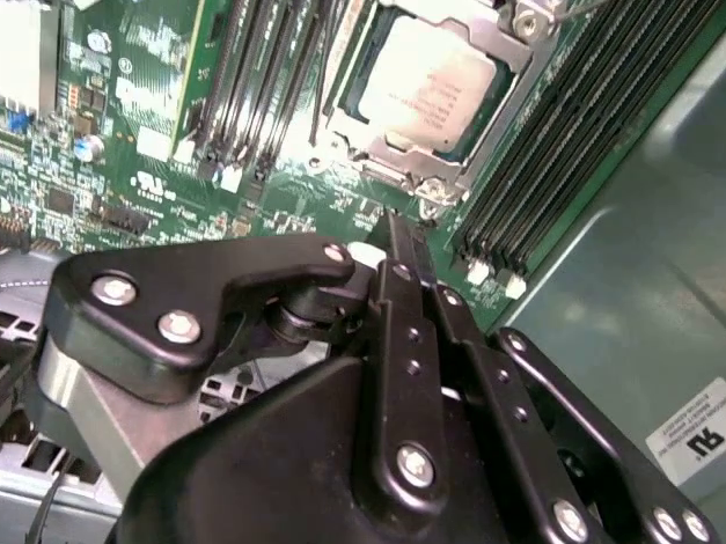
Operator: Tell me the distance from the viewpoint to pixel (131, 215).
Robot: It's roughly 8.3 in from the lens.
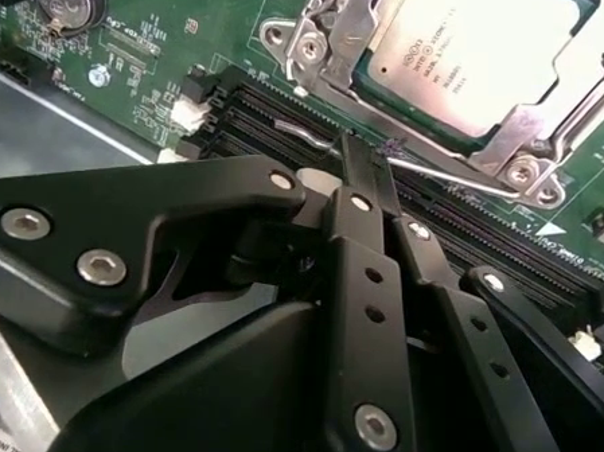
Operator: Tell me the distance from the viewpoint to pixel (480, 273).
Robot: It's roughly 4.8 in from the lens.
